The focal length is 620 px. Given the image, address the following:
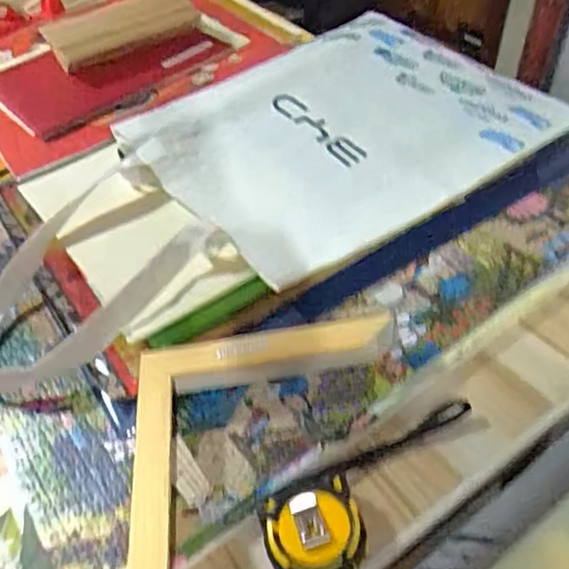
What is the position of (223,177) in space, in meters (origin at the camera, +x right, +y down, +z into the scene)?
(-0.067, -0.118, 0.683)

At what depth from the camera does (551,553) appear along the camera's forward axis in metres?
0.440

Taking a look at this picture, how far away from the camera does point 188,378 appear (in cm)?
49.3

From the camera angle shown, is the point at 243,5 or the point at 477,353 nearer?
the point at 477,353

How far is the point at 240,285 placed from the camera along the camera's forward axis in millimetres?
564

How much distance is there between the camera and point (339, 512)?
405mm

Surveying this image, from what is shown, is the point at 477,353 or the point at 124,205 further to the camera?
the point at 124,205

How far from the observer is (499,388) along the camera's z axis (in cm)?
50.6

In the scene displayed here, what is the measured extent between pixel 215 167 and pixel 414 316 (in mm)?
285

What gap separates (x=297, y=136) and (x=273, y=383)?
31.3cm

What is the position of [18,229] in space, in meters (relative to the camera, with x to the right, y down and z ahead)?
(-0.298, -0.062, 0.687)

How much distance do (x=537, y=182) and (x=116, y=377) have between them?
1.492 feet

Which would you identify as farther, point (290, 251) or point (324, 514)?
point (290, 251)

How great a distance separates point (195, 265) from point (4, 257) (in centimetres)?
23.9

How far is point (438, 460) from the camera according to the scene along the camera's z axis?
18.11 inches

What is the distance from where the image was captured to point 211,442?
479 millimetres

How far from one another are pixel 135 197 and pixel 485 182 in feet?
1.222

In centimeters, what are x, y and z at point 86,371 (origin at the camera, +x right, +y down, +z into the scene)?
(-17.2, 7.6, 53.3)

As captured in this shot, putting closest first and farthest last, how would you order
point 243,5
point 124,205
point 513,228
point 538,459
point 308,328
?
point 308,328
point 538,459
point 513,228
point 124,205
point 243,5

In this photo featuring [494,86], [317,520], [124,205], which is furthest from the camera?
[494,86]

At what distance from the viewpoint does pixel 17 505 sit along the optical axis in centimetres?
46.6

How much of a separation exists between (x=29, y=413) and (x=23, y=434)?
0.020 meters

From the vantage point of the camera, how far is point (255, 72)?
78.9 cm
